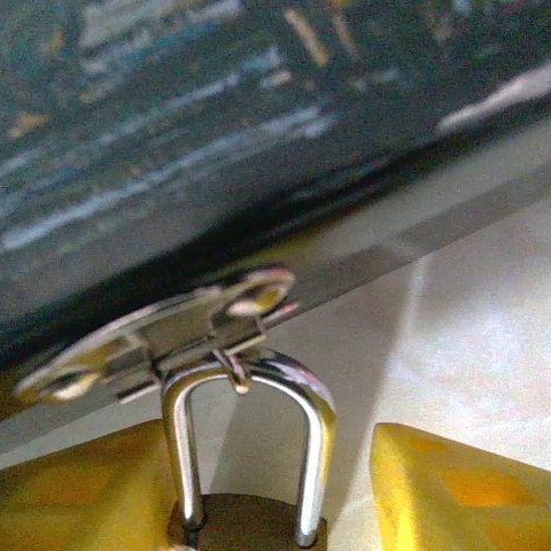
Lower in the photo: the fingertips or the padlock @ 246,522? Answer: the padlock @ 246,522
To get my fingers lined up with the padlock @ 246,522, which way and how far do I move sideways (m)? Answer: 0.006 metres left
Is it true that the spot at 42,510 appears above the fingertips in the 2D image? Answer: no
